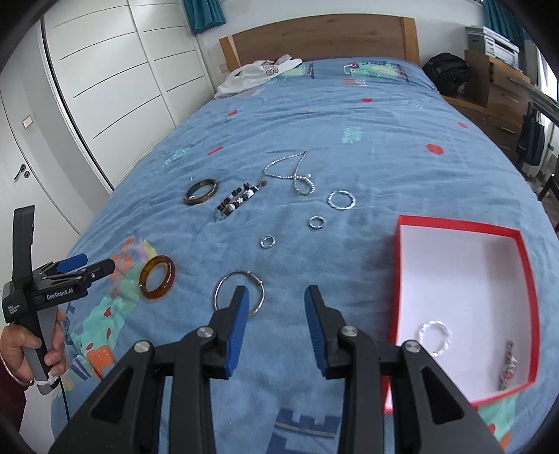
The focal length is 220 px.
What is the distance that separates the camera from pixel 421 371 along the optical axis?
48 millimetres

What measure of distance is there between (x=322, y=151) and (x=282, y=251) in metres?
0.25

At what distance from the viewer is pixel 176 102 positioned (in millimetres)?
1293

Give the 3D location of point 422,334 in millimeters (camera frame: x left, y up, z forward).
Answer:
(-151, -102, 166)

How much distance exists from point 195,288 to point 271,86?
1.18 metres

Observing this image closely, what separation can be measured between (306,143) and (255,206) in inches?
8.43

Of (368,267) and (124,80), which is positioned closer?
(368,267)

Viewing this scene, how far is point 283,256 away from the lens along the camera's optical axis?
269mm

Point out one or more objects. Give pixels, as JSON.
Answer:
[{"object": "clear ring", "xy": [435, 337]}, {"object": "dark bangle", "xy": [202, 191]}, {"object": "beaded bracelet", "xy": [236, 202]}, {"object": "red box", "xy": [458, 297]}, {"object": "silver hoop bracelet", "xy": [260, 284]}, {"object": "silver chain", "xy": [293, 171]}]

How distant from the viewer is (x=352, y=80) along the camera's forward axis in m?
0.85

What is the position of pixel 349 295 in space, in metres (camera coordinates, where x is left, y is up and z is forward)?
(-0.077, -0.064, 0.213)

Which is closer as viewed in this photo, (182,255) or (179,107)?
(182,255)

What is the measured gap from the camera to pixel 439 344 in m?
0.15

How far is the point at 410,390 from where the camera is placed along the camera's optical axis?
4.1 cm

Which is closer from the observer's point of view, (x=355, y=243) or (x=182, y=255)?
(x=355, y=243)

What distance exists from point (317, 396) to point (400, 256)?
0.16 meters

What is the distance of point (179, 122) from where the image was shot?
136.1 centimetres

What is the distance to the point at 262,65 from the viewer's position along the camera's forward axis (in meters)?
1.10
